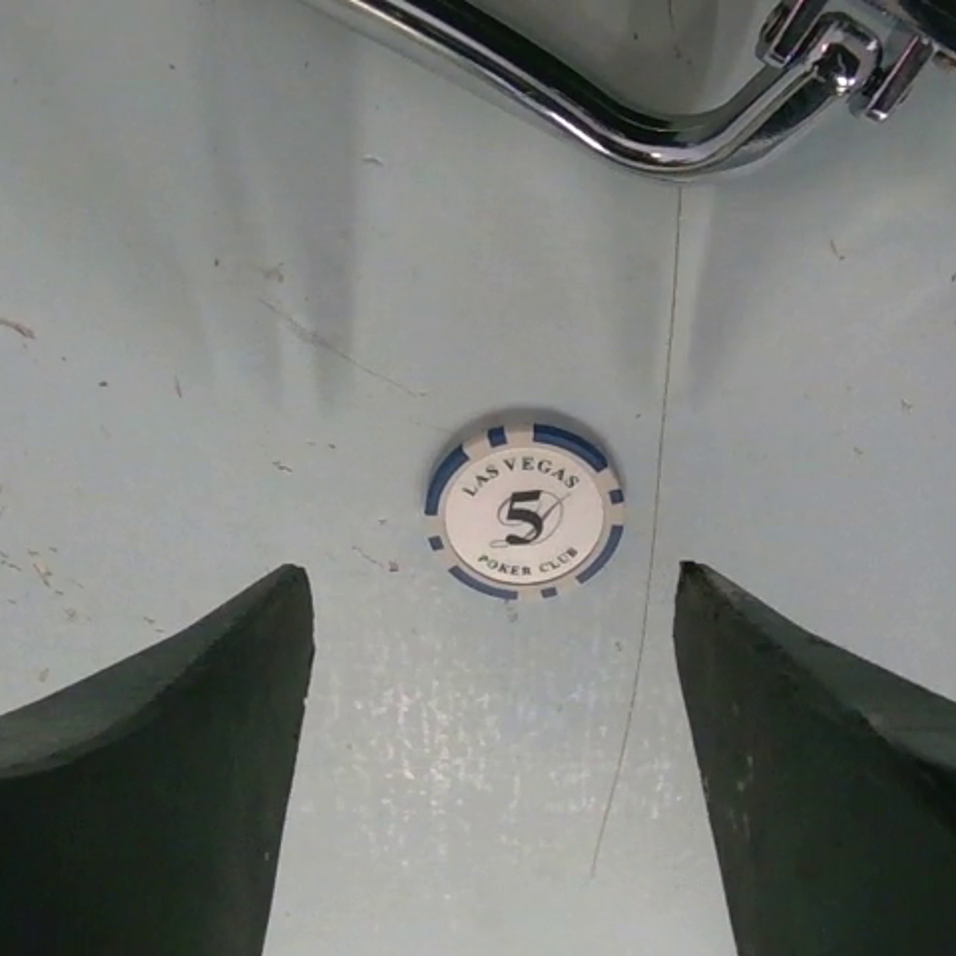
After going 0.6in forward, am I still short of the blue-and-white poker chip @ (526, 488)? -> Yes
